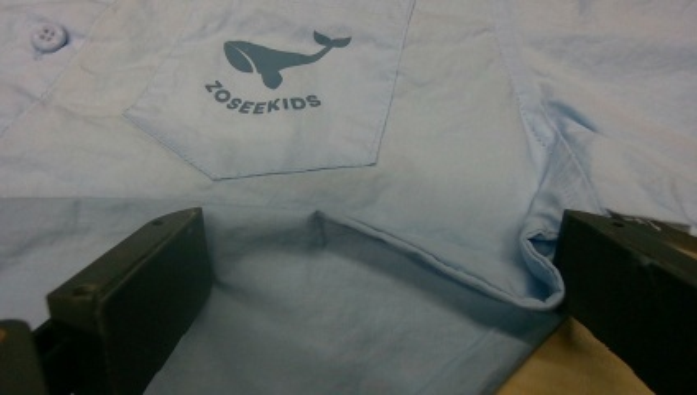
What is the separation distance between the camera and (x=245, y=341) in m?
0.08

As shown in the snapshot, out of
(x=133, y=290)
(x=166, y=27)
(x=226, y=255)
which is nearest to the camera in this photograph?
(x=133, y=290)

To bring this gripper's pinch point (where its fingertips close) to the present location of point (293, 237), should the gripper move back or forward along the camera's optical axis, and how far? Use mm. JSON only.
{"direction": "back", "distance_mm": 22}

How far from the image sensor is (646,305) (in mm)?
64

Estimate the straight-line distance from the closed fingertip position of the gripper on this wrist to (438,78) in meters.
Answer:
0.05

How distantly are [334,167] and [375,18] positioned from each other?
7.3 centimetres

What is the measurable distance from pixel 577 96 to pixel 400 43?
0.06 m

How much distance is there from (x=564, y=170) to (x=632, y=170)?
1.9 cm

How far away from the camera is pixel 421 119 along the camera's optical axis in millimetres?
110

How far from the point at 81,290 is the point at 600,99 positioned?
0.487ft

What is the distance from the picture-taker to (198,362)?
0.08m

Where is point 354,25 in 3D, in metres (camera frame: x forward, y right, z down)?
(0.136, 0.002, -0.065)

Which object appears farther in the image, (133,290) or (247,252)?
(247,252)

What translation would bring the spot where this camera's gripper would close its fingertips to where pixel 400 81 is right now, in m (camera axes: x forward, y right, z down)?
(0.007, 0.009, -0.045)

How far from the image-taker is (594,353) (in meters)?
0.08

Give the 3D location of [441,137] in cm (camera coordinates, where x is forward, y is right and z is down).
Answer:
(10.5, 2.7, -1.7)

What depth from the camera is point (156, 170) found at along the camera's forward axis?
0.325ft

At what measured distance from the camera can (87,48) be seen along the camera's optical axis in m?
0.13

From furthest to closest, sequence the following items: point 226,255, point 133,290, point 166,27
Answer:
point 166,27
point 226,255
point 133,290

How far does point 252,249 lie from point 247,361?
26 millimetres

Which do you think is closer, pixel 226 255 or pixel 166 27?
pixel 226 255

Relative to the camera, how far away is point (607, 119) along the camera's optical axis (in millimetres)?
112

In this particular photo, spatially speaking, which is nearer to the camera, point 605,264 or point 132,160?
point 605,264

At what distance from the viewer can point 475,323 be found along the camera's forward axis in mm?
83

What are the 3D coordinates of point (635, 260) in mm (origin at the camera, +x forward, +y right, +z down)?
(65, 53, 12)

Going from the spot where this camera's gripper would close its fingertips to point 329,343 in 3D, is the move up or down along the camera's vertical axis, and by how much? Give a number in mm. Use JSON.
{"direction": "down", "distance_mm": 27}
